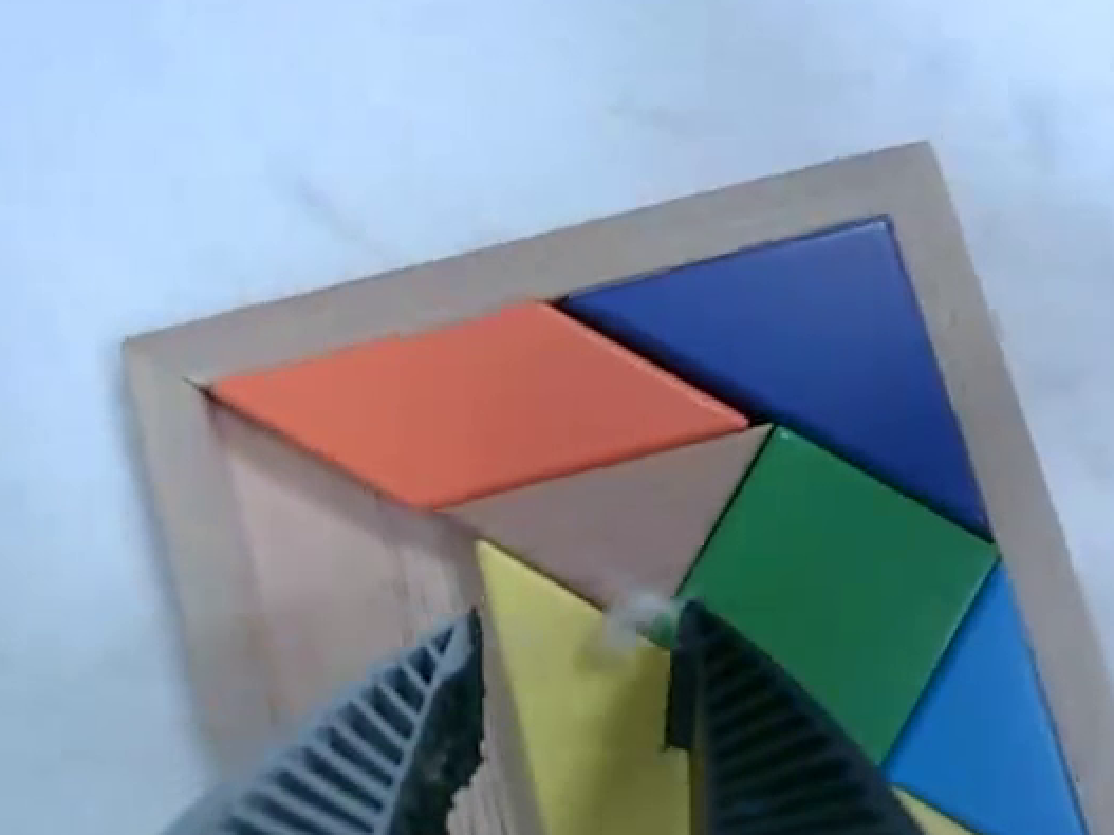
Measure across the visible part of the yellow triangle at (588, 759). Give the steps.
Actual size ≈ 1.9 cm
Endpoints: (531, 774), (660, 742)
Apparent size = √((660 − 531)² + (774 − 742)²) = 133 px
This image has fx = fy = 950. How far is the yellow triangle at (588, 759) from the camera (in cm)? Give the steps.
Distance from the camera = focal length × actual size ÷ apparent size = 950 × 1.9 ÷ 133 = 13.6 cm
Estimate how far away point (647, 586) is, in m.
0.136
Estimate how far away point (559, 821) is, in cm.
13.7
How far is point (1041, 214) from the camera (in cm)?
14.8
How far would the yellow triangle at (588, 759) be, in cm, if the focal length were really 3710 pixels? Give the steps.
Distance from the camera = focal length × actual size ÷ apparent size = 3710 × 1.9 ÷ 133 = 53.0 cm
